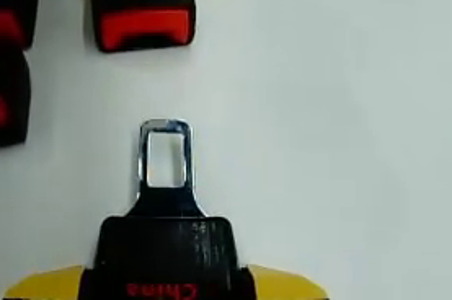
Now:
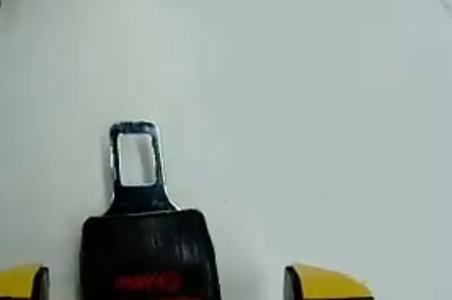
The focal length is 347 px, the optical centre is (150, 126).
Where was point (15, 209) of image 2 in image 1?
out of view
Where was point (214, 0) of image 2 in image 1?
[308, 118]
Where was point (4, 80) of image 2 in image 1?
[34, 232]
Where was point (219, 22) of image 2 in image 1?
[313, 154]
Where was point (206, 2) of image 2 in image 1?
[298, 122]
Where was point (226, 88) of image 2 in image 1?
[311, 259]
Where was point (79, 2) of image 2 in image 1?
[134, 118]
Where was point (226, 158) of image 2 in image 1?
out of view
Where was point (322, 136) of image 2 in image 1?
out of view
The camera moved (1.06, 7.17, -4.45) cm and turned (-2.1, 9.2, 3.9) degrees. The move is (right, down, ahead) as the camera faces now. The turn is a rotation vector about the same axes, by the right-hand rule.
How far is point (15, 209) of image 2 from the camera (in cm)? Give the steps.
Same point in image 1: out of view, so can't triangulate
Depth by eye ≈ 14.9 cm
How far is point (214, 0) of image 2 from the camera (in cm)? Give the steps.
Same point in image 1: (308, 118)
Lens distortion: too large to triangulate
Depth by eye ≈ 22.7 cm
